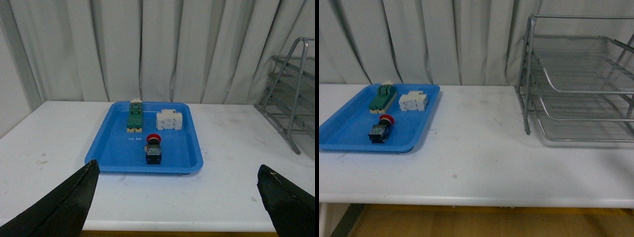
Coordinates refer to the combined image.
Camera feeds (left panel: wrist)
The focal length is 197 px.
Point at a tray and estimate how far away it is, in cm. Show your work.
Pixel: (116, 148)
Edge pixels: (96, 135), (197, 139)
Size in the image = sqrt((197 - 96)^2 + (139 - 135)^2) = 101 px
Real size ≈ 26.2 cm
Distance from the camera = focal length * real size / size in the image = 197 * 26.2 / 101 = 51.1 cm
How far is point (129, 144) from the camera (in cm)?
53.4
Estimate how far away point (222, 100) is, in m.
0.746
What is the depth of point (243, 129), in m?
0.605
